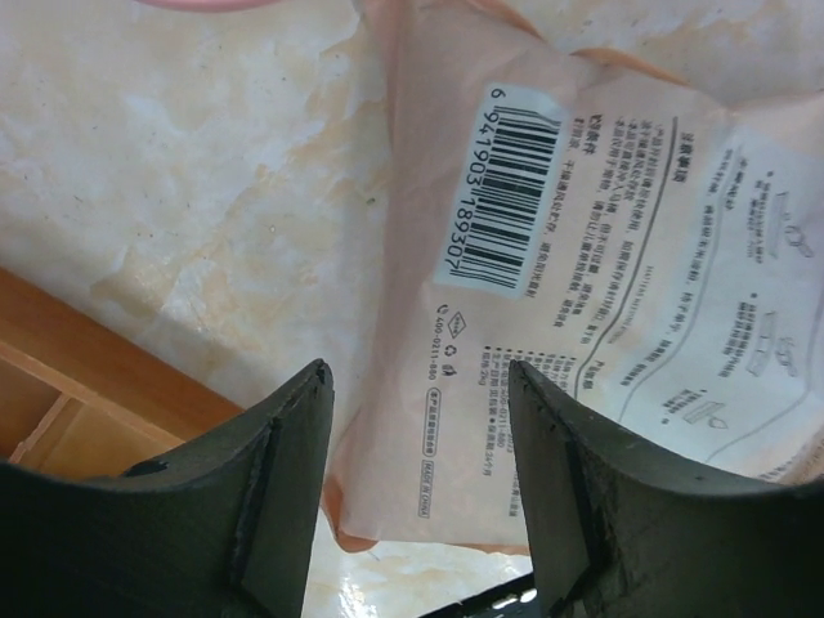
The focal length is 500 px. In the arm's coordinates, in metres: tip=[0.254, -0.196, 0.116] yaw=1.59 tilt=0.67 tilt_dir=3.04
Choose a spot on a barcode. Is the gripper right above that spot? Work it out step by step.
Barcode: at (498, 215)
Where the gripper would land: (412, 335)
Gap right in the image ≈ 0.030 m
Gap up in the image ≈ 0.045 m
Image right, in the arm's axes = (cos(yaw), sin(yaw)) = (cos(1.59), sin(1.59)) = (-0.019, 1.000)
Image up, in the arm's axes = (-sin(yaw), cos(yaw)) = (-1.000, -0.019)
Move = gap right × image right + gap up × image up = 0.030 × (-0.019, 1.000) + 0.045 × (-1.000, -0.019) = (-0.046, 0.029) m
New position = tip + move = (0.254, -0.196) + (-0.046, 0.029) = (0.208, -0.167) m
Length of the move = √((-0.046)² + 0.029²) = 0.054 m
Lined up (within 0.02 m)? 0.054 ≥ 0.02, so no
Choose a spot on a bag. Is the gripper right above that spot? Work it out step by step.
Bag: at (608, 228)
Where the gripper would land: (412, 335)
Gap right in the image ≈ 0.066 m
Gap up in the image ≈ 0.041 m
Image right, in the arm's axes = (cos(yaw), sin(yaw)) = (cos(1.59), sin(1.59)) = (-0.019, 1.000)
Image up, in the arm's axes = (-sin(yaw), cos(yaw)) = (-1.000, -0.019)
Move = gap right × image right + gap up × image up = 0.066 × (-0.019, 1.000) + 0.041 × (-1.000, -0.019) = (-0.042, 0.065) m
New position = tip + move = (0.254, -0.196) + (-0.042, 0.065) = (0.212, -0.131) m
Length of the move = √((-0.042)² + 0.065²) = 0.077 m
Lined up (within 0.02 m)? 0.077 ≥ 0.02, so no
